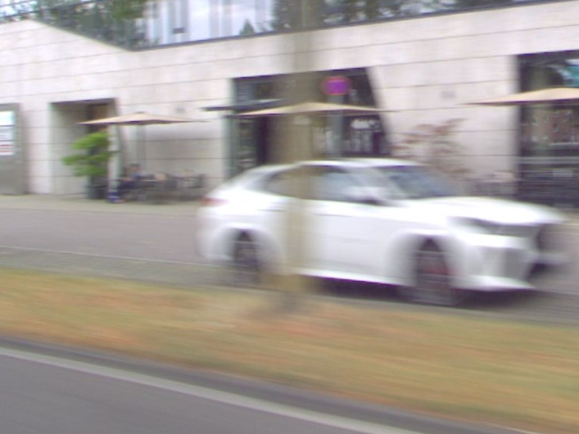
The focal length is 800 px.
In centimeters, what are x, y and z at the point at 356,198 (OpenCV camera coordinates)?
(74, -19, 877)

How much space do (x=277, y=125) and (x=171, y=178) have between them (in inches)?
154

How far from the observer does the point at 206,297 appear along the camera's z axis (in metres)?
8.83

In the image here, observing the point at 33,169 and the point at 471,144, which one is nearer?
the point at 471,144

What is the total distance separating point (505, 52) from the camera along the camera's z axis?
19.5 metres

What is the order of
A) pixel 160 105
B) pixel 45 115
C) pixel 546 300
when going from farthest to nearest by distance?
pixel 45 115, pixel 160 105, pixel 546 300

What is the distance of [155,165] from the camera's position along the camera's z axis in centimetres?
2857

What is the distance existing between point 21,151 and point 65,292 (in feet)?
81.2

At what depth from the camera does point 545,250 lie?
27.1 ft

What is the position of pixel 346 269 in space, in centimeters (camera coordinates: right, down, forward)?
(66, 57, 914)

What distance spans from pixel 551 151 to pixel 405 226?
13.2m

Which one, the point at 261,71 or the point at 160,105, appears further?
the point at 160,105

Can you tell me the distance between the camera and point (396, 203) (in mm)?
8725

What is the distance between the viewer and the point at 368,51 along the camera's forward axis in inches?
879

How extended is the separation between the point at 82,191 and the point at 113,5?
2558cm

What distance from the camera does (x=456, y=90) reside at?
20.5 meters

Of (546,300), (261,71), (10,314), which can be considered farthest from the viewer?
(261,71)

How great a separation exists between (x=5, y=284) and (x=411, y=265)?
16.2 ft

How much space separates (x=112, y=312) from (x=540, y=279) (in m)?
4.32

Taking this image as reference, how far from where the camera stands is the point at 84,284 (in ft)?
33.6

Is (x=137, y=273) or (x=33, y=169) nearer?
(x=137, y=273)

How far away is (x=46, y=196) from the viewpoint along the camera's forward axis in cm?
3108

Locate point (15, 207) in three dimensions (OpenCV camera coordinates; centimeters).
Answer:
(-832, -33, 2676)
